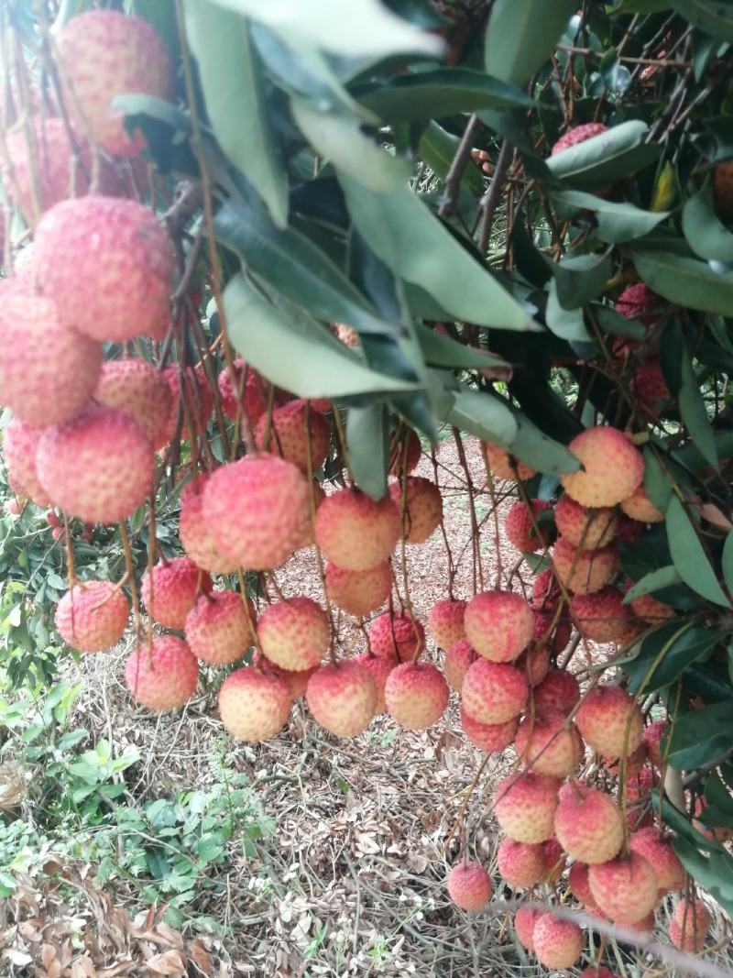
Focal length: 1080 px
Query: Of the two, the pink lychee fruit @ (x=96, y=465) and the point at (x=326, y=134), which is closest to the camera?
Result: the point at (x=326, y=134)
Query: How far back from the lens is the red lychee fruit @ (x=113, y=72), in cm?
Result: 26 centimetres
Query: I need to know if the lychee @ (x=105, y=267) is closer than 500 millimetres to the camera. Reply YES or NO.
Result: YES
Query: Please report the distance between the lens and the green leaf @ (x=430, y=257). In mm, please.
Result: 258 millimetres
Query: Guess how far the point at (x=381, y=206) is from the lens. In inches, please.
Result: 10 inches
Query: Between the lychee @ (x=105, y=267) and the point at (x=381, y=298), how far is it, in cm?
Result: 7 centimetres
